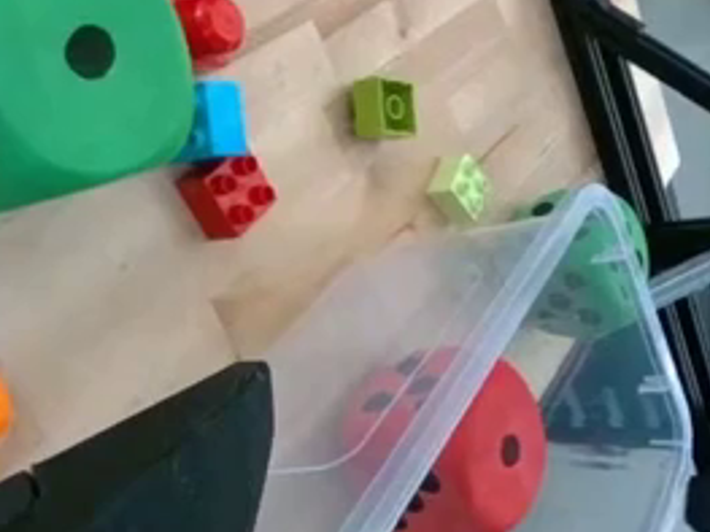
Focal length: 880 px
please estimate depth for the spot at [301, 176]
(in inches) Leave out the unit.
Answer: 18.3
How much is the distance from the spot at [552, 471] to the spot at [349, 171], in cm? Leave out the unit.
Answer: 21.4
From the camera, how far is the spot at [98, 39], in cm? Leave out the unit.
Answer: 28.7
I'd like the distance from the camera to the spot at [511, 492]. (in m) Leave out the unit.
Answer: 0.445
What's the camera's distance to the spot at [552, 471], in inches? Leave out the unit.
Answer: 20.3
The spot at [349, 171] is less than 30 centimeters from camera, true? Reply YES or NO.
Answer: NO
